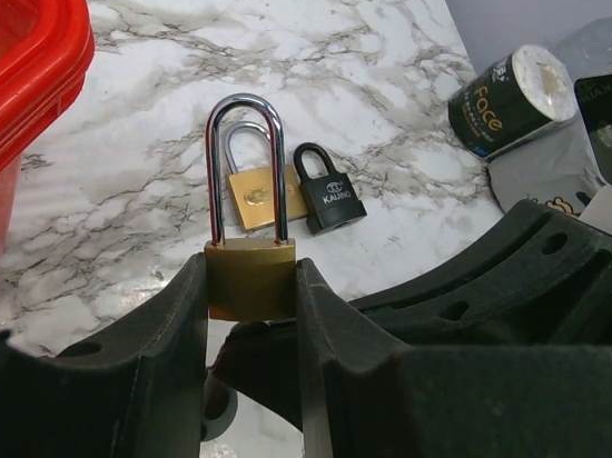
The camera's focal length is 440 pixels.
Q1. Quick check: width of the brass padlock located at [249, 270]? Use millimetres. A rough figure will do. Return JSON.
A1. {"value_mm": 24}

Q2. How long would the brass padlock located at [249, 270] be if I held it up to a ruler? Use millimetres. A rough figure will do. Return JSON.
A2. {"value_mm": 71}

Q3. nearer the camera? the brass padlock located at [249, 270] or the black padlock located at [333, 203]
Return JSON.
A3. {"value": "brass padlock"}

